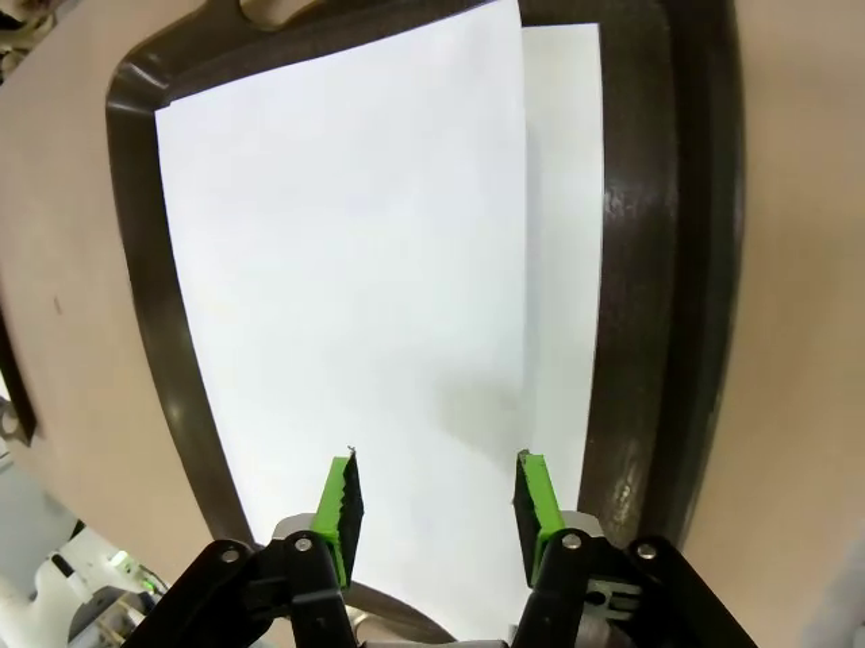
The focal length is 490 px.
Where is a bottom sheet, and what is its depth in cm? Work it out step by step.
Position in the image: (564, 231)
Edges: (525, 266), (600, 267)
Size in pixels = sqrt((600 - 525)^2 + (267 - 266)^2) = 75 px
True size: about 2.6 cm
Distance from the camera = focal length * true size / size in pixels = 490 * 2.6 / 75 = 17.0 cm
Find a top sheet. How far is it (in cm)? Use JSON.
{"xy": [350, 299], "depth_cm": 20.3}
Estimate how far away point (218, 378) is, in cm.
26.0
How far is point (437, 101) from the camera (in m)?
0.156
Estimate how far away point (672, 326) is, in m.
0.152
